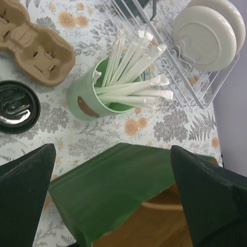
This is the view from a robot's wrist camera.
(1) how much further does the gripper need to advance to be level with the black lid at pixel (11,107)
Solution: Still 14.5 centimetres.
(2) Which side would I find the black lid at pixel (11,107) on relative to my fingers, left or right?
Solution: It's left for the black lid at pixel (11,107).
